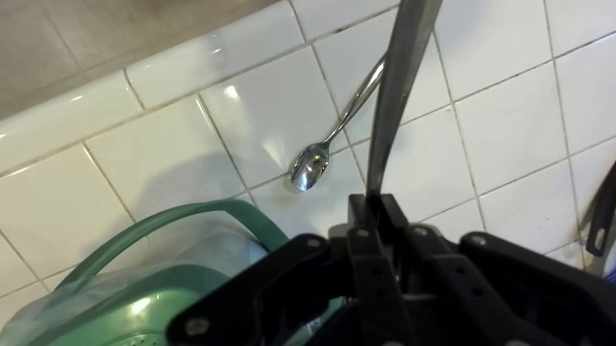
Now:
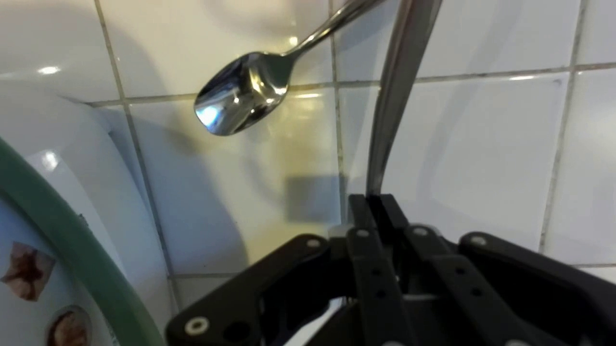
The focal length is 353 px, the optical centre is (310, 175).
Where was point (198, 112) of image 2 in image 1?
[295, 182]
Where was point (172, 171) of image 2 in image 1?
[280, 217]
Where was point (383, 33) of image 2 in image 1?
[365, 116]
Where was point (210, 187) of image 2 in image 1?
[302, 219]
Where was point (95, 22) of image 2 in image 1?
[226, 157]
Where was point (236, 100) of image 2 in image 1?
[309, 168]
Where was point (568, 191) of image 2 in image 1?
[475, 155]
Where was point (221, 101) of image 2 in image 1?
[304, 173]
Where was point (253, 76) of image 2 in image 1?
[315, 154]
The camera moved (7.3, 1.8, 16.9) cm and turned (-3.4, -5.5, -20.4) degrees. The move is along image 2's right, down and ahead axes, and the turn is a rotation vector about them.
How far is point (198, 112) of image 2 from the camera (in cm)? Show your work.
In image 1: (295, 182)
Lens distortion: small
Without the rotation = (295, 182) rotated by (3.4, 5.5, 20.4) degrees = (330, 162)
Disparity in x = 330 - 198 = 132 px
Pixels from centre = 330 - 310 = 20 px
Depth = (focal length * move right - pixels from centre * move ahead) / disparity = (353 * 7.3 - 20 * 16.9) / 132 = (2576.9 - 338) / 132 = 2238.9 / 132 = 17.0 cm
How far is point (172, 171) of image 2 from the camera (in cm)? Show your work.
In image 1: (280, 217)
Lens distortion: small
Without the rotation = (280, 217) rotated by (3.4, 5.5, 20.4) degrees = (304, 189)
Disparity in x = 304 - 172 = 132 px
Pixels from centre = 304 - 310 = -6 px
Depth = (focal length * move right - pixels from centre * move ahead) / disparity = (353 * 7.3 - (-6) * 16.9) / 132 = (2576.9 - (-101.4)) / 132 = 2678.3 / 132 = 20.3 cm
